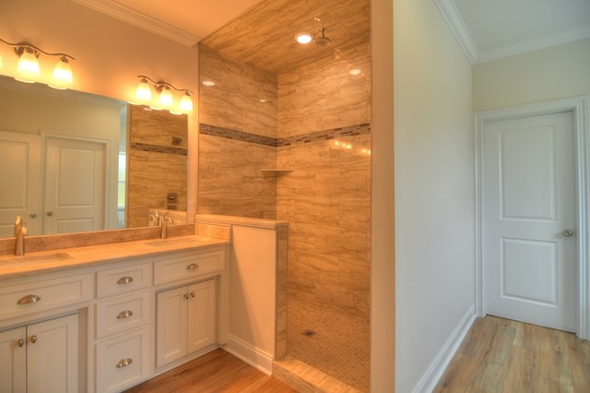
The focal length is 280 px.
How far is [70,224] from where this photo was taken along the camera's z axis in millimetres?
2051

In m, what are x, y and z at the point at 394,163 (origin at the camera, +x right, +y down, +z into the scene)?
(0.50, -0.16, 1.41)

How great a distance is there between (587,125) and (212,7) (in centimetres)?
341

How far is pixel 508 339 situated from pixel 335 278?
163 centimetres

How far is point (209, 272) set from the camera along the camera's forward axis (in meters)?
2.21

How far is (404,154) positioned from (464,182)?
1.62m

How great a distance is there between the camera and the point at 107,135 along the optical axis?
7.38ft

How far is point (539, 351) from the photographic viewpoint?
2.36m

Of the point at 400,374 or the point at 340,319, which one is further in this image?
the point at 340,319

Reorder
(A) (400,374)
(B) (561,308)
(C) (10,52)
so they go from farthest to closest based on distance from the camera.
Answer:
(B) (561,308) → (C) (10,52) → (A) (400,374)

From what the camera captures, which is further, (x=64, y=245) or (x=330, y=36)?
(x=330, y=36)

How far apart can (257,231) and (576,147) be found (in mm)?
2976

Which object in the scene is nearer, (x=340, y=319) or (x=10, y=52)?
(x=10, y=52)

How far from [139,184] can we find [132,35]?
125 cm

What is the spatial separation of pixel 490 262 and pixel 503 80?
6.31 ft

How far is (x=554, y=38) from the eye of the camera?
263 cm

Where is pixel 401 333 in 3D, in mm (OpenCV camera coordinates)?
(559, 719, 1477)

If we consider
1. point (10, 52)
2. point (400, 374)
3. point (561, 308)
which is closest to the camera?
point (400, 374)

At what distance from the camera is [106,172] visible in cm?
223

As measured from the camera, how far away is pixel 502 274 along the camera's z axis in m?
3.00

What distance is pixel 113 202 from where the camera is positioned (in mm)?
2258

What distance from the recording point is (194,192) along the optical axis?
2.73 meters

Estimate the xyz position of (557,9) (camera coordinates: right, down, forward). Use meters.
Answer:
(2.11, -1.50, 2.26)
